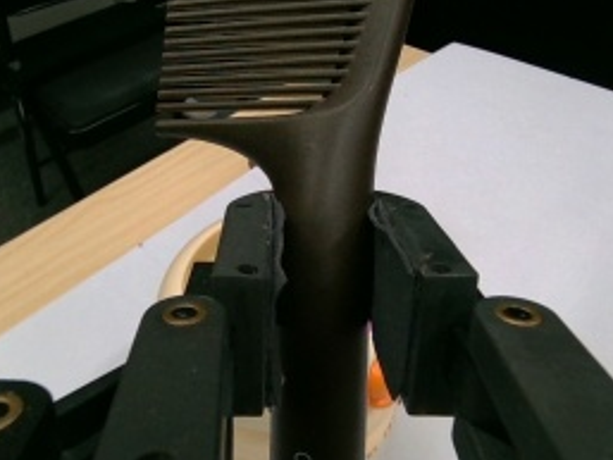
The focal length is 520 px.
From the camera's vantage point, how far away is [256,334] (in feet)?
0.256

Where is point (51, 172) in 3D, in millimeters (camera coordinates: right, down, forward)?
(-739, -166, 1468)

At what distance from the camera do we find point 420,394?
0.273 ft

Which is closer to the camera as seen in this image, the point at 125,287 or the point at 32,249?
the point at 125,287

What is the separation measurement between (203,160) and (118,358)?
0.668 feet

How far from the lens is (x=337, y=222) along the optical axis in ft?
0.318

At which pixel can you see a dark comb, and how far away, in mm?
[323,189], 96 mm

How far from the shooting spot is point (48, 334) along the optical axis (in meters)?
0.302

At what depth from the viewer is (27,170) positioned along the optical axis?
59.09 inches

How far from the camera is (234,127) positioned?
9.7 cm

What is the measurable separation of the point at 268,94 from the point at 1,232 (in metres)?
1.462

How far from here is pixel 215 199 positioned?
377 mm

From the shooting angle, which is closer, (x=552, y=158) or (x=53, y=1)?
(x=552, y=158)

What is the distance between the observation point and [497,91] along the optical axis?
47.8 cm

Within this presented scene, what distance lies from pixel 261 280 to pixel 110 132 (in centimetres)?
96.5

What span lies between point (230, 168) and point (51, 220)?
0.489ft

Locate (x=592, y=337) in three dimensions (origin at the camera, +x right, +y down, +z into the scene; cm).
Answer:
(16.0, 6.0, 29.5)

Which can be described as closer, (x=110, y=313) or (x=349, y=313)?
(x=349, y=313)
